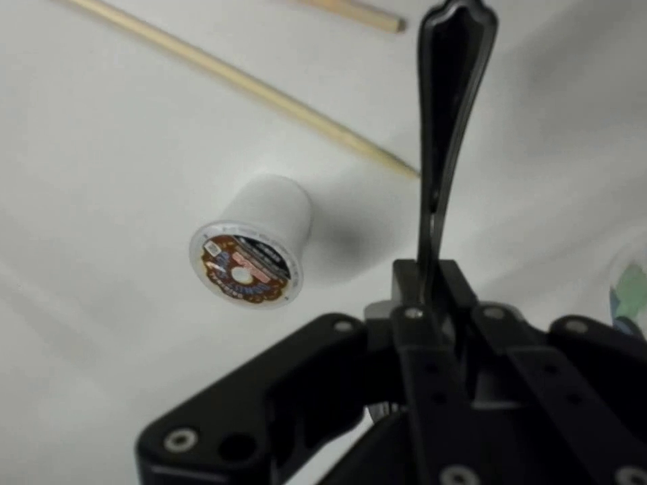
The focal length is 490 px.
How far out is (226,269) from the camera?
20.9 cm

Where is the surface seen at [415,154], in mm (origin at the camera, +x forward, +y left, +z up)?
(213, -40, 38)

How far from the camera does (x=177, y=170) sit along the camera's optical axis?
24.5cm

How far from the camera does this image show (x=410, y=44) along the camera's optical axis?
0.603 ft

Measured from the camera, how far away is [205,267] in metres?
0.21

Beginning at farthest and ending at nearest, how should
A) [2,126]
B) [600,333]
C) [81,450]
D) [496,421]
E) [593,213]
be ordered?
[81,450] > [2,126] > [593,213] > [600,333] > [496,421]

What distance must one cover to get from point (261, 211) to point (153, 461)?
139mm

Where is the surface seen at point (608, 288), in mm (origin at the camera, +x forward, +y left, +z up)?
(230, -134, -22)

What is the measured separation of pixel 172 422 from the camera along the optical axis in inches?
3.50

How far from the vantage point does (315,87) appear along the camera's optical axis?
0.20 m

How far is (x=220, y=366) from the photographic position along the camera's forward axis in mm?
351

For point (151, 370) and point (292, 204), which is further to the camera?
point (151, 370)

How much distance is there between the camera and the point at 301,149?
0.731 ft

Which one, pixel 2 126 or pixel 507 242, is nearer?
pixel 507 242

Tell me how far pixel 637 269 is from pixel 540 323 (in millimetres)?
66

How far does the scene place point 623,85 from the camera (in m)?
0.18

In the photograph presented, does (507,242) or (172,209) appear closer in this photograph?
(507,242)

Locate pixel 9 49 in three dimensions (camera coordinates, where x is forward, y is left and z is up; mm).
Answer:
(223, 139, 86)

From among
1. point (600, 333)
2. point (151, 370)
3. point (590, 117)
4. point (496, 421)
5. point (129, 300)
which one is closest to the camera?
point (496, 421)

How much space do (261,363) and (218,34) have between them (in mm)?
146

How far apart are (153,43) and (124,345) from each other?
230 mm

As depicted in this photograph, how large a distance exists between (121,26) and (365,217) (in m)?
0.13

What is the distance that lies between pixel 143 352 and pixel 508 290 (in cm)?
25.5
